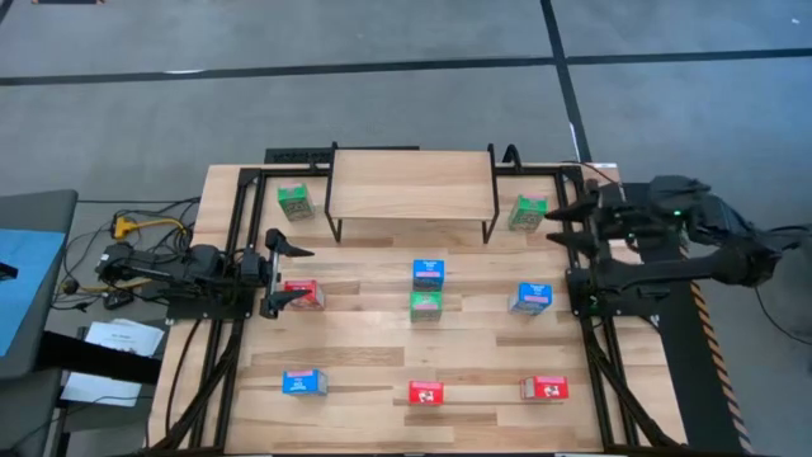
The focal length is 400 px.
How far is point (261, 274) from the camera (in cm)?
82.0
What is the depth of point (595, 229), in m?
0.698
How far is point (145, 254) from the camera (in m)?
0.868
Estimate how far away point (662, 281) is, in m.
0.869
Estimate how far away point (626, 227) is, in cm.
67.0
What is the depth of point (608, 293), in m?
0.904
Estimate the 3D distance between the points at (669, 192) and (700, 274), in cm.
34.5
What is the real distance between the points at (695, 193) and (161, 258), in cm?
99.3
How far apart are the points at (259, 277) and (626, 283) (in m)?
0.782
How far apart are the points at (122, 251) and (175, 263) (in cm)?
12.6
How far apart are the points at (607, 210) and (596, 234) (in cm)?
6.3
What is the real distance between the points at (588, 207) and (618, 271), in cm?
25.3
